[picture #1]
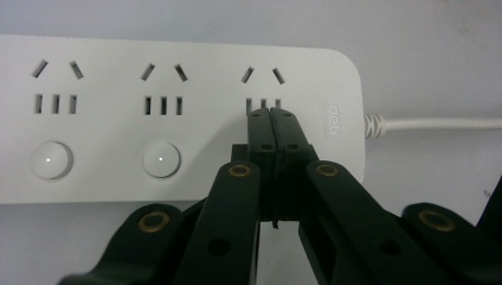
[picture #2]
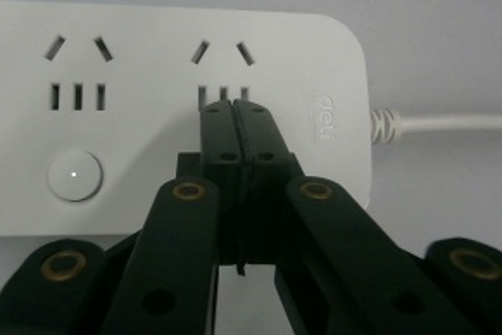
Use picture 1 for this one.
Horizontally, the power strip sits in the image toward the left.
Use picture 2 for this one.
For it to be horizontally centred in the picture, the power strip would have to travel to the right.
